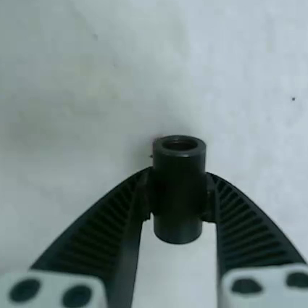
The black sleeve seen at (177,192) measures 0.019 m across.
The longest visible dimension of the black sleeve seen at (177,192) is 0.040 m.
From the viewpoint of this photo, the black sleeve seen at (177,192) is 0.111 m away.
